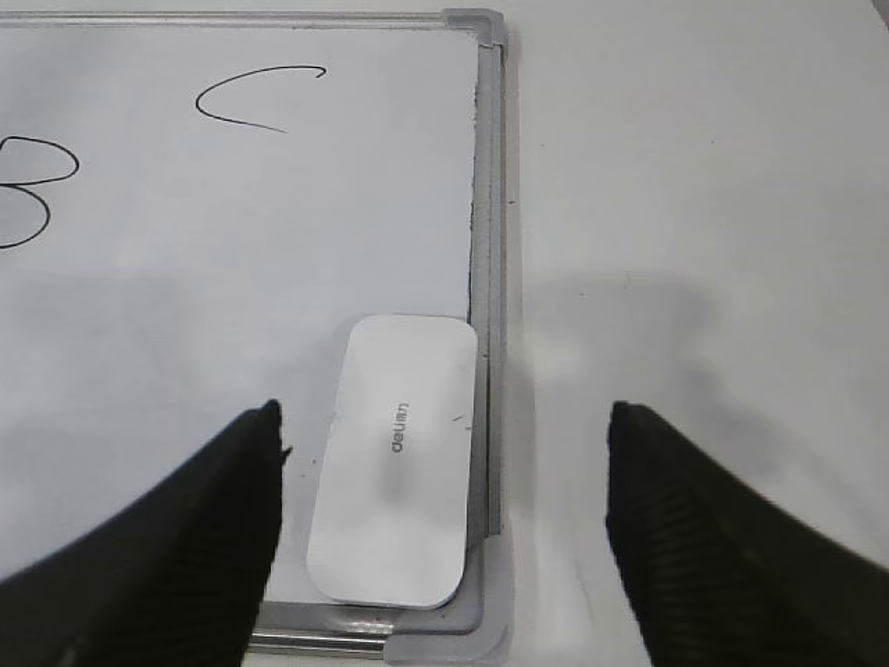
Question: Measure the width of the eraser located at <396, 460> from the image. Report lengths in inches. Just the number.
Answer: 2.4

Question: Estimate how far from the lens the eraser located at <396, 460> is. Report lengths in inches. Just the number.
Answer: 11.3

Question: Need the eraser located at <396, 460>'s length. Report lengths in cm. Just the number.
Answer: 13.4

